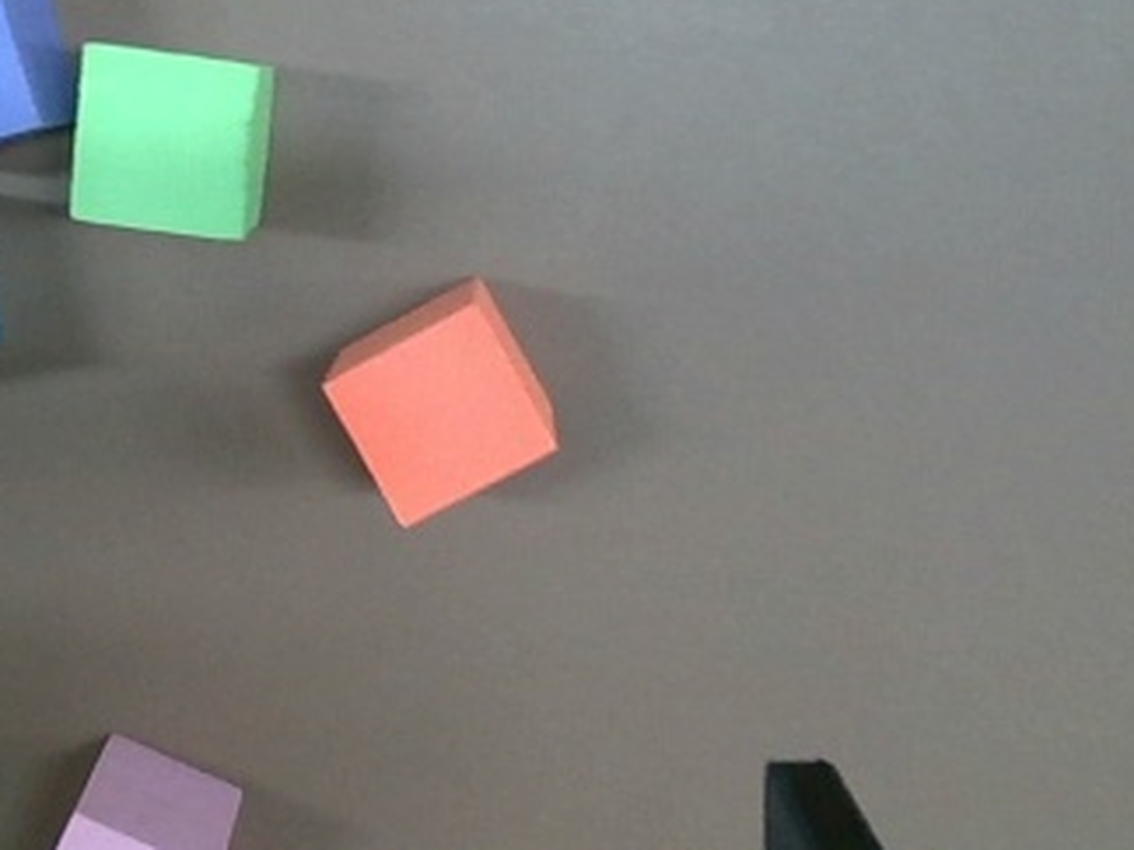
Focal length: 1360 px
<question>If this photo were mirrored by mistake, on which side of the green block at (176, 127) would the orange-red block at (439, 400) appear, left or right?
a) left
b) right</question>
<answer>a) left</answer>
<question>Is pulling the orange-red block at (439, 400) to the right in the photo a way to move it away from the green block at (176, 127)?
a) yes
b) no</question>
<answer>a) yes</answer>
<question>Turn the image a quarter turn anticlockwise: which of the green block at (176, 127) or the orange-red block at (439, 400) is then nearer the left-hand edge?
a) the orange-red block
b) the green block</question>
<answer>b) the green block</answer>
